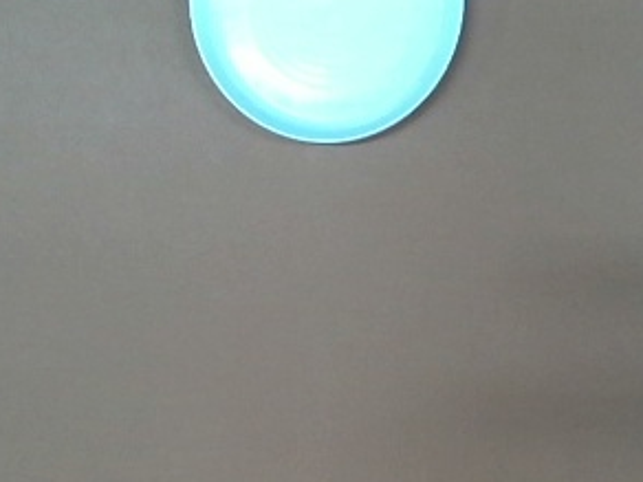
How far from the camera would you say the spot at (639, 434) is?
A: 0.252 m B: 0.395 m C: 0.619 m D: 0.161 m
C
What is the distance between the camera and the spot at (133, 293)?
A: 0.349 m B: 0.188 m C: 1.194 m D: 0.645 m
D
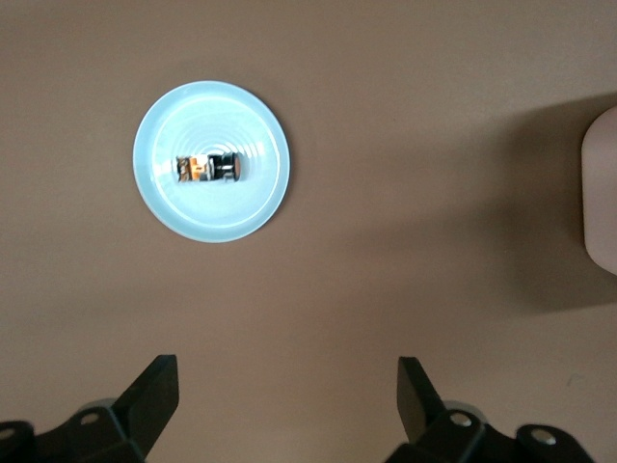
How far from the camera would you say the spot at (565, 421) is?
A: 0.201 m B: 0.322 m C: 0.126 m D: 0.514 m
D
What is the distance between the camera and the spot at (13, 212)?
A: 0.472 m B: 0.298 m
A
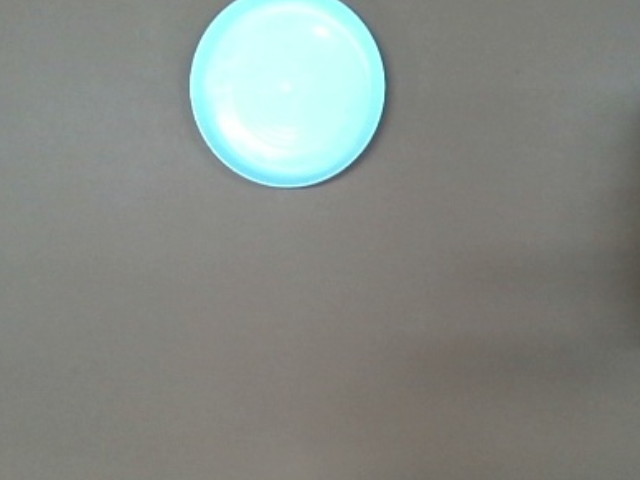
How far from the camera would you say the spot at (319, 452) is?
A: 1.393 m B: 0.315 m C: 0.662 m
C
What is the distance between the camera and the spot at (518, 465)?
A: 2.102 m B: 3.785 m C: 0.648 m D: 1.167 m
C
